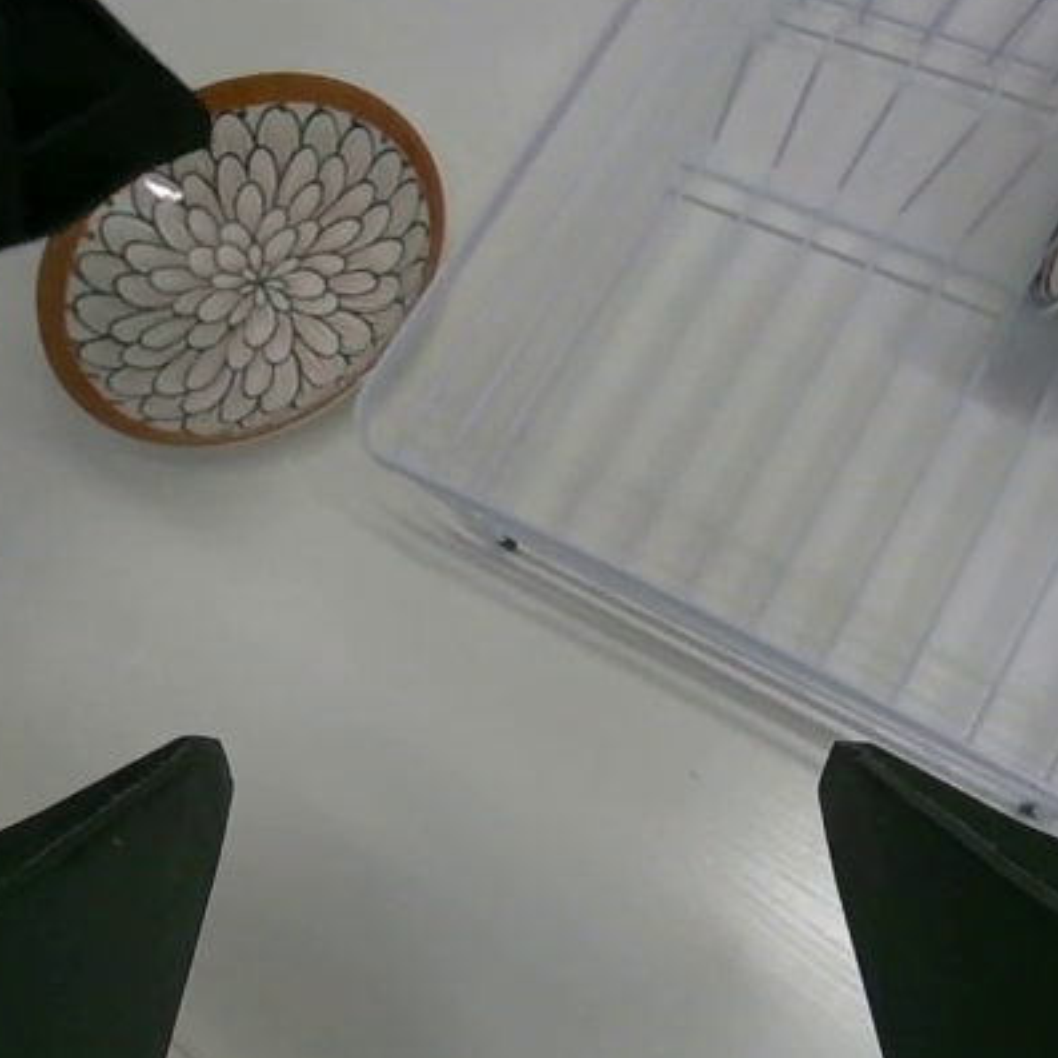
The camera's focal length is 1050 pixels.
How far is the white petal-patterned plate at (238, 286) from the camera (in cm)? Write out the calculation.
Real span ≈ 20.3 cm
Edges: (99, 417), (398, 118)
Span in pixels = √((398 - 99)² + (417 - 118)²) = 423 px
Depth = focal length × real span / span in pixels = 1050 × 20.3 / 423 = 50.4 cm
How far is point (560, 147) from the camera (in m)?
0.522
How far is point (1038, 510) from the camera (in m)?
0.428
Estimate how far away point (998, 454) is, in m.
0.438
